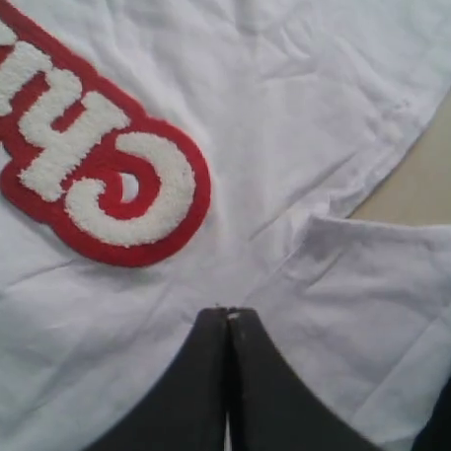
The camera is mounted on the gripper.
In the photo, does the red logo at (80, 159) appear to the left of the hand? Yes
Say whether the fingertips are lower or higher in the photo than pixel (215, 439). Higher
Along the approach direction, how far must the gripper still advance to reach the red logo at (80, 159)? 15.7 centimeters
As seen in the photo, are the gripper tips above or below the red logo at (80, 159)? Below
